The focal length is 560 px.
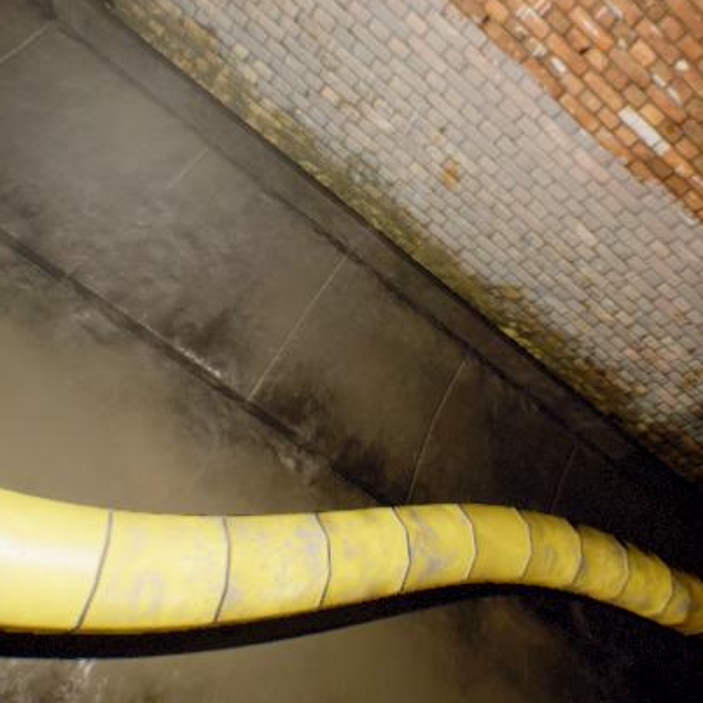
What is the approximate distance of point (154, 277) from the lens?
141 inches

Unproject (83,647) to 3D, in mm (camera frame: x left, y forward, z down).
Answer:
(1118, 2697, 1224)

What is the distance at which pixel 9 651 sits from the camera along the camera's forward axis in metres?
2.57

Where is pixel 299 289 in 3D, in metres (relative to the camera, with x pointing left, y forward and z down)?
(0.36, 4.06, -0.47)

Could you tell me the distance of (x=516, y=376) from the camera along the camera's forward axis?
460 centimetres

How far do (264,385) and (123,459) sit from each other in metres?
0.90

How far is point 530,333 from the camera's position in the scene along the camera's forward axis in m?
4.39

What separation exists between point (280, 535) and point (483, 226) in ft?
8.09

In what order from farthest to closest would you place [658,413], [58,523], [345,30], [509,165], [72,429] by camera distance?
1. [658,413]
2. [509,165]
3. [345,30]
4. [72,429]
5. [58,523]

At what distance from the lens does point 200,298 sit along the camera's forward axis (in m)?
3.70

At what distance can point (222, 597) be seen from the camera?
7.91 ft

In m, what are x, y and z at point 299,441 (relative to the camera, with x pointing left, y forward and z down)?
(0.31, 3.71, 0.54)

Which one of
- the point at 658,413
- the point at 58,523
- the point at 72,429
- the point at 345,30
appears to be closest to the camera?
the point at 58,523

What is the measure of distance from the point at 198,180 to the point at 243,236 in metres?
0.50

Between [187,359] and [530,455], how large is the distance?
9.06ft

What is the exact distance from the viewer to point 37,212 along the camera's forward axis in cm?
337

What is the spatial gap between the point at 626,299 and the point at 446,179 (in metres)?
1.60

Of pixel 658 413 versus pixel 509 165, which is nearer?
pixel 509 165

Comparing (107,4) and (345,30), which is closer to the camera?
(345,30)

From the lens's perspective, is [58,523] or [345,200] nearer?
[58,523]

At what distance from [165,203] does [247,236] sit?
58 cm

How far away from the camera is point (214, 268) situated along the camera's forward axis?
12.6 feet

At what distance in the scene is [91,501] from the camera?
9.74 ft
